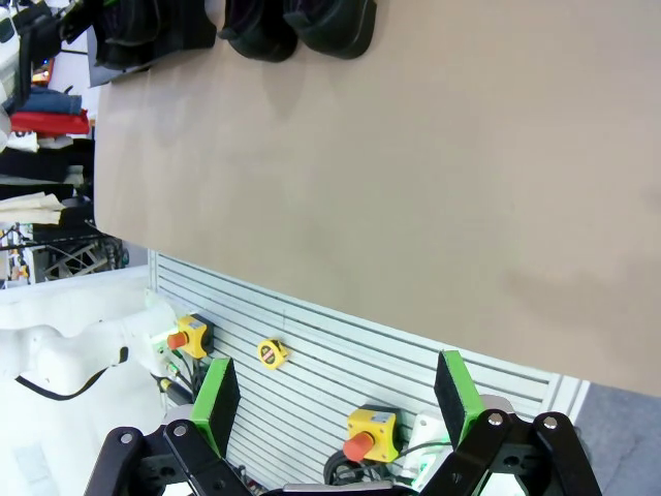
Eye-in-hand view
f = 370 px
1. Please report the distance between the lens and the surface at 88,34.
25.7 in
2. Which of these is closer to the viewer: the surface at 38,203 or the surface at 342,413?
the surface at 342,413
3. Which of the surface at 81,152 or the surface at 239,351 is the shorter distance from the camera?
the surface at 239,351
